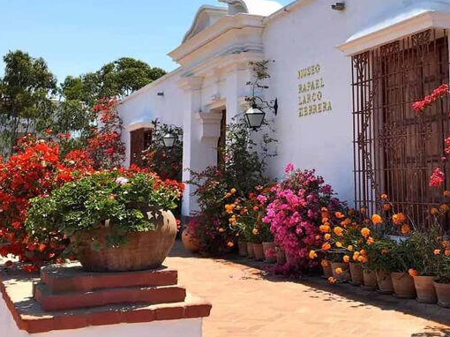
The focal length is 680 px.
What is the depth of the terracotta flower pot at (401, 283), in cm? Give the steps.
Opposite edges: (402, 272), (402, 298)
Physical span ≈ 24.6 cm
Span in the image = 298 - 272 = 26 px
Distance from the camera = focal length · physical span / span in the image = 680 · 24.6 / 26 = 643.4 cm
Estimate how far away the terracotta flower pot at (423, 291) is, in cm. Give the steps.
Opposite edges: (424, 275), (424, 303)
Physical span ≈ 24.0 cm
Span in the image = 303 - 275 = 28 px
Distance from the camera = focal length · physical span / span in the image = 680 · 24.0 / 28 = 582.9 cm
